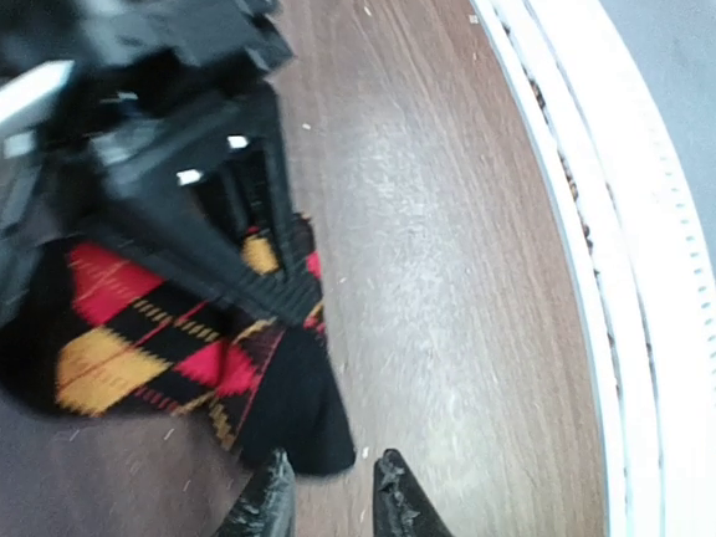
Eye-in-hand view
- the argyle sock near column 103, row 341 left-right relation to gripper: left
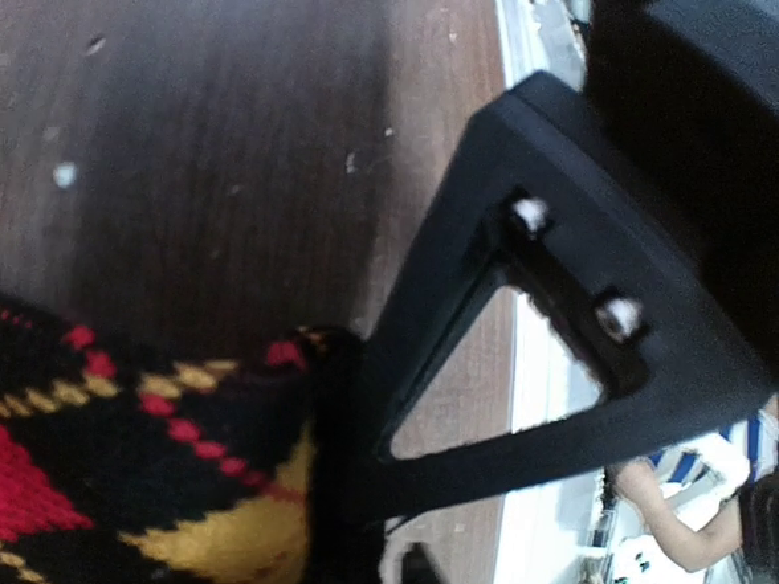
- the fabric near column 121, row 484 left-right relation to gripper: left
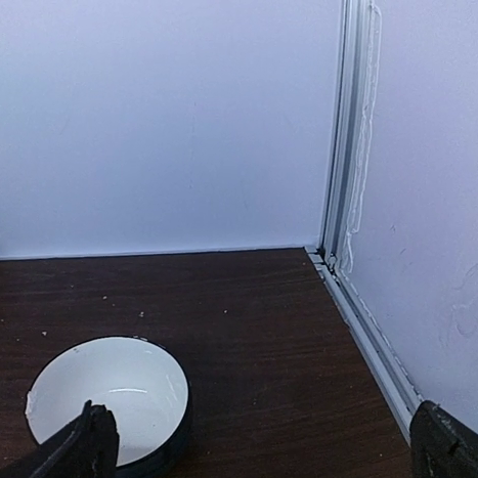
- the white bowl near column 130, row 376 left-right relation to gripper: left
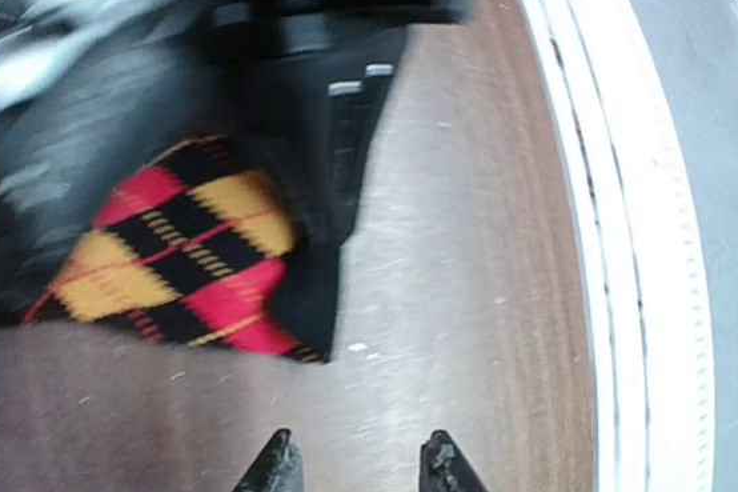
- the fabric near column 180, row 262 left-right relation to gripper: left
